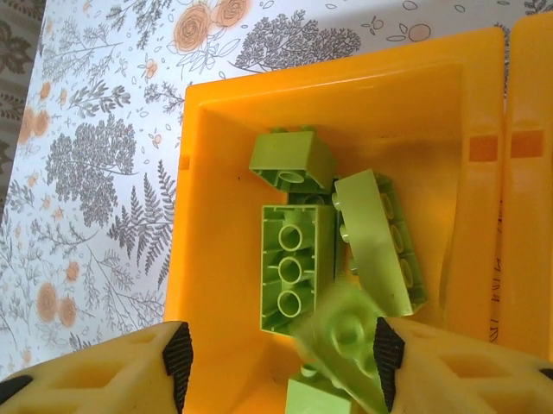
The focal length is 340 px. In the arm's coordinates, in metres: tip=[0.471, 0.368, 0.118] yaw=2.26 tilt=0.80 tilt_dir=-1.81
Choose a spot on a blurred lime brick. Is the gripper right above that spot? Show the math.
Blurred lime brick: pixel (341, 332)
Spot straight below the gripper: (345, 312)
Error right in the picture ≈ -0.002 m
Error up in the picture ≈ -0.007 m
Picture right, in the arm's axes = (cos(yaw), sin(yaw)) = (cos(2.26), sin(2.26)) = (-0.636, 0.772)
Picture up, in the arm's axes = (-sin(yaw), cos(yaw)) = (-0.772, -0.636)
Move = error right · picture right + error up · picture up = -0.002 · (-0.636, 0.772) + (-0.007) · (-0.772, -0.636) = (0.007, 0.003) m
Target = tip + move = (0.471, 0.368) + (0.007, 0.003) = (0.478, 0.371) m
Distance to move = √(0.007² + 0.003²) = 0.008 m
Lined up (within 0.02 m)? 0.008 < 0.02, so yes
